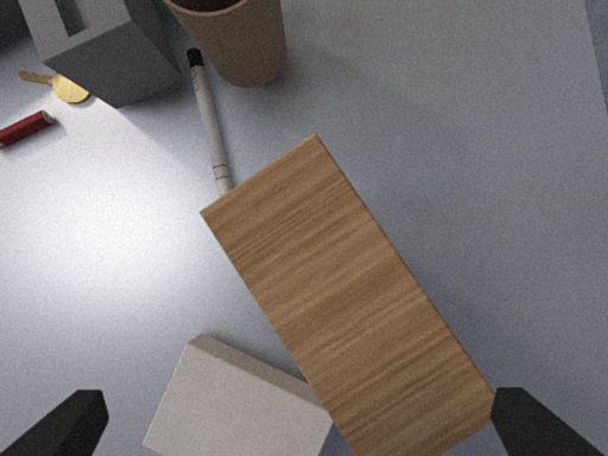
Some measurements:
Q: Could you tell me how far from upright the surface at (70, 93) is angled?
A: 90 deg.
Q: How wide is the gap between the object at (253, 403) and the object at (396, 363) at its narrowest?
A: 28 mm.
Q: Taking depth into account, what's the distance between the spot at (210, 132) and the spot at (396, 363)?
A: 186 mm.
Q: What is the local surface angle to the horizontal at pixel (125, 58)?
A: 90 deg.
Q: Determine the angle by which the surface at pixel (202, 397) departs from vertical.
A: 90 deg.
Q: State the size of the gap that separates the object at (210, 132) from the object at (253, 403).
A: 62 mm.
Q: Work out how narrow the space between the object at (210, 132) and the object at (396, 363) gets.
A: 19 mm.
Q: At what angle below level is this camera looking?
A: 85 deg.
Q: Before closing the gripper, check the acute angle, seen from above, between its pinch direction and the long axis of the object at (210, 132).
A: 77 deg.
